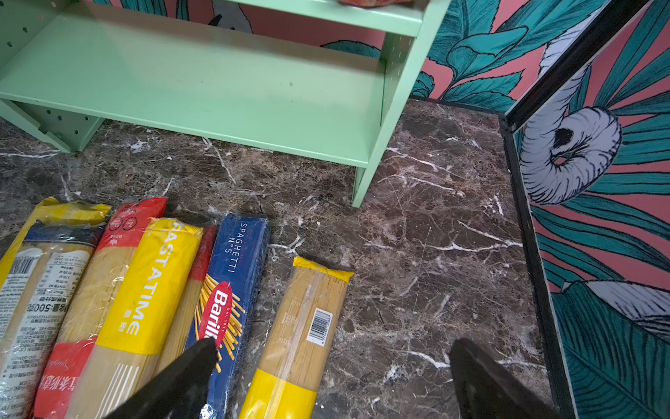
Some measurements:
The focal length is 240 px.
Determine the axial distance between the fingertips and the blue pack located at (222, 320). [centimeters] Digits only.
14.3
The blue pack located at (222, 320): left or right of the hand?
left
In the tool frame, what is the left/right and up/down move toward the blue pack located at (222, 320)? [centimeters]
13.2 left, 14.8 down
